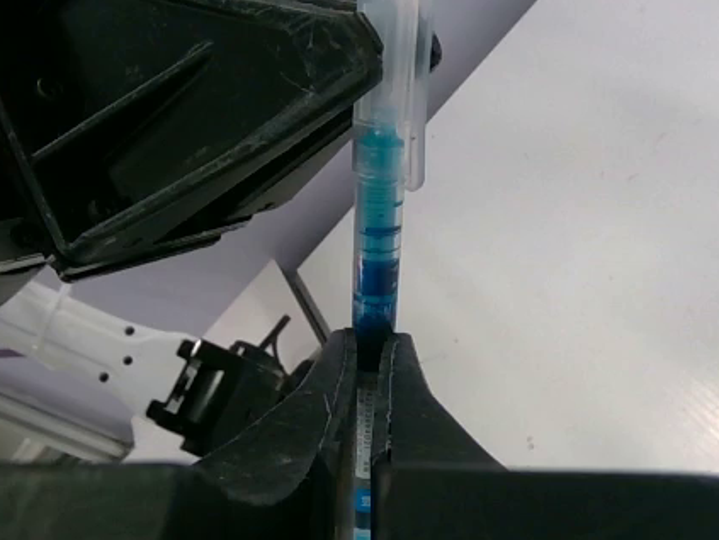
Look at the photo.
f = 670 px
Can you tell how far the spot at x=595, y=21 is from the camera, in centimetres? 62.1
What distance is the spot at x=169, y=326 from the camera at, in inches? 31.5
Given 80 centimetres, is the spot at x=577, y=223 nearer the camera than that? yes
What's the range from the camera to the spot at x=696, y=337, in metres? 0.388
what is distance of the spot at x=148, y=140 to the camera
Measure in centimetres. 14.8
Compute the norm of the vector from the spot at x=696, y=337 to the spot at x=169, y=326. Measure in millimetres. 593
